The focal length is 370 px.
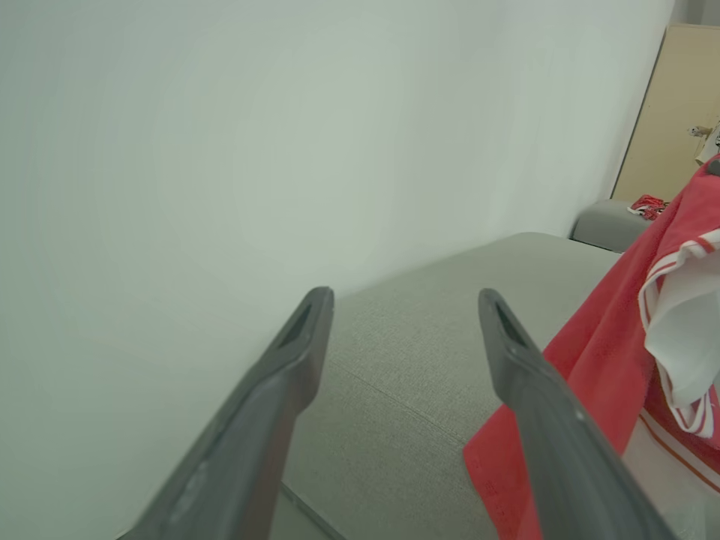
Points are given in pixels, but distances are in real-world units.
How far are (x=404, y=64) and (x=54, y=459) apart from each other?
71.2cm

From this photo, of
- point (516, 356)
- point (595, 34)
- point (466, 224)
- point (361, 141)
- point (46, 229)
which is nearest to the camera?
point (516, 356)

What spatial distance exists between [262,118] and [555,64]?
3.357 feet

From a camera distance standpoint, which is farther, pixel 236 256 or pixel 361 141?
pixel 361 141

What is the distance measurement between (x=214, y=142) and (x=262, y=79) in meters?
0.10

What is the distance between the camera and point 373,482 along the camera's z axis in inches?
16.40

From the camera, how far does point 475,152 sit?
0.88m

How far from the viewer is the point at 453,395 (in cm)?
40.6

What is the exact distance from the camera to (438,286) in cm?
65.0

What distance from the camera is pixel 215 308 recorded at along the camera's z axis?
0.51 m

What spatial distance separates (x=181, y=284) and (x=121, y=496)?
314 millimetres

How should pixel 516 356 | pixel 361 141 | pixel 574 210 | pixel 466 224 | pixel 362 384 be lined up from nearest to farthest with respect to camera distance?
pixel 516 356 → pixel 362 384 → pixel 361 141 → pixel 466 224 → pixel 574 210

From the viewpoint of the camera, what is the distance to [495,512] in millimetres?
322

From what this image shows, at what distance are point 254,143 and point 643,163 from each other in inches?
121.09

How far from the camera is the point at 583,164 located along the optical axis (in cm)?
174.0

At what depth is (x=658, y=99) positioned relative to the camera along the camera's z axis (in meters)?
2.34

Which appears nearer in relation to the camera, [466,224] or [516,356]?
[516,356]

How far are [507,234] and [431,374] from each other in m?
0.96

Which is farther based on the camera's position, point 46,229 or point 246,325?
point 246,325

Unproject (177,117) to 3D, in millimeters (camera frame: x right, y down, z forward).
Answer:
(-185, -156, 395)

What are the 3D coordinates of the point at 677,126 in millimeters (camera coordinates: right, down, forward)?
(2213, -1017, 2284)

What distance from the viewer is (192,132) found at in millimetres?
410

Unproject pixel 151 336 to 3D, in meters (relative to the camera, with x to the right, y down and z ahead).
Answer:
(-0.249, 0.080, 0.457)
